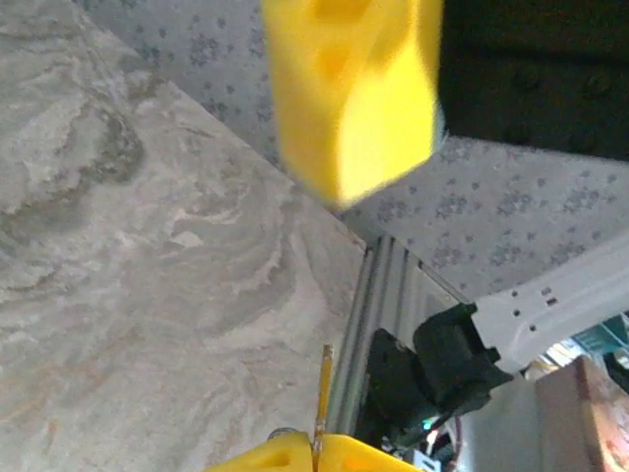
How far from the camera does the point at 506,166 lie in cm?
72.2

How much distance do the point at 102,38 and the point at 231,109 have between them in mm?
190

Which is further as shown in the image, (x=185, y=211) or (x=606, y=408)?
(x=606, y=408)

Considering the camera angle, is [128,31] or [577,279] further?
[128,31]

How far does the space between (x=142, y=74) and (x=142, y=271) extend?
308mm

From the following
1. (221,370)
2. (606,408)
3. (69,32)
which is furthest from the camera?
(606,408)

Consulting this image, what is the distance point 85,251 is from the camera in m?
0.439

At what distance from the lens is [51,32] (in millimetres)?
595

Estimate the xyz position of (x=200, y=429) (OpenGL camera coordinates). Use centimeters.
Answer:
(-9.0, -15.2, -40.3)

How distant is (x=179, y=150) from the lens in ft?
1.998

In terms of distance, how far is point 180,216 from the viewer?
0.541 metres

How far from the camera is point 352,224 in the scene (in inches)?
31.94

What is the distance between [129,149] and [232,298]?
0.194 metres

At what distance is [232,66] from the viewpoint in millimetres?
732

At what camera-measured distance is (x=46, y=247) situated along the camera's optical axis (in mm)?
417

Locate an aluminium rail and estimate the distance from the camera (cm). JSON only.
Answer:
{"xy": [388, 295], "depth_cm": 70.6}

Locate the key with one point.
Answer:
(325, 396)

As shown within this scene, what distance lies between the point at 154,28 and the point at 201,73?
0.272ft

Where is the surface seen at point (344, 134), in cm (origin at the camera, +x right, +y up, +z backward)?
(0.4, 1.4, -7.6)
